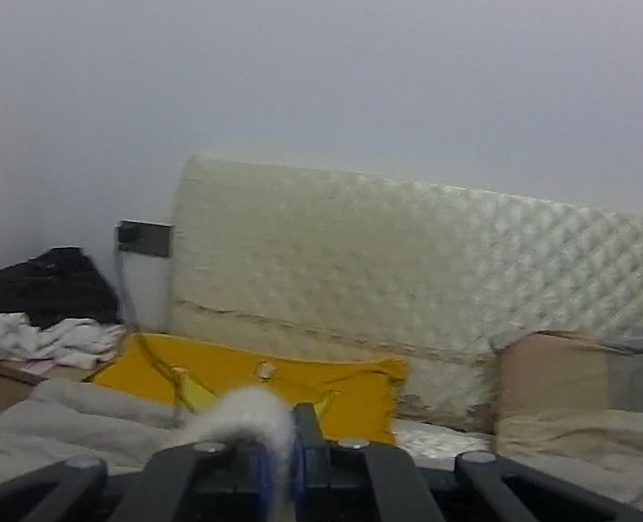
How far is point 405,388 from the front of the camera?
4.399 feet

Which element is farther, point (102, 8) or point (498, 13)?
point (102, 8)

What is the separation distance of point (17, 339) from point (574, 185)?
1.37 meters

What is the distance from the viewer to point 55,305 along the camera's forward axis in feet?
4.50

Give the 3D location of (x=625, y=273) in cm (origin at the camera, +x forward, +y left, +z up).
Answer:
(121.7, -71.7, -2.3)

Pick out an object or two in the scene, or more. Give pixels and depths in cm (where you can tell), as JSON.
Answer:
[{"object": "quilted cream headboard", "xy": [498, 266], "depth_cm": 129.7}, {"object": "checked pillow", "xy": [637, 398], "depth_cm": 109.7}, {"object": "yellow pillow", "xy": [265, 375]}]

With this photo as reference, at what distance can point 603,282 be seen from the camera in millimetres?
1230

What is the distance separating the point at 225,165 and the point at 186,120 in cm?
19.4

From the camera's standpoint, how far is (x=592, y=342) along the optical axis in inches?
46.51

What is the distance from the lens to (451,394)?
4.346 ft

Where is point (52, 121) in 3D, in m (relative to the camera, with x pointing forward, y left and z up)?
(1.575, 0.810, 0.432)

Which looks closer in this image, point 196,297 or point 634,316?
point 634,316

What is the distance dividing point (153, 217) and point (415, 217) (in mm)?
711

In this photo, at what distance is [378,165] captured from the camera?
1.39 metres

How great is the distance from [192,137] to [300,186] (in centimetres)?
34.6

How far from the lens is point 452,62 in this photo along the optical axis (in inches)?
52.00

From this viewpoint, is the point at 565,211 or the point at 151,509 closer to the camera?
the point at 151,509

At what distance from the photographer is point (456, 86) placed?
1327 mm
